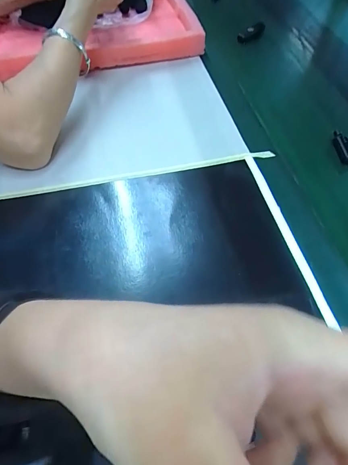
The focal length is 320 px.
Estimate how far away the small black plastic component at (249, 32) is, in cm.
60.2
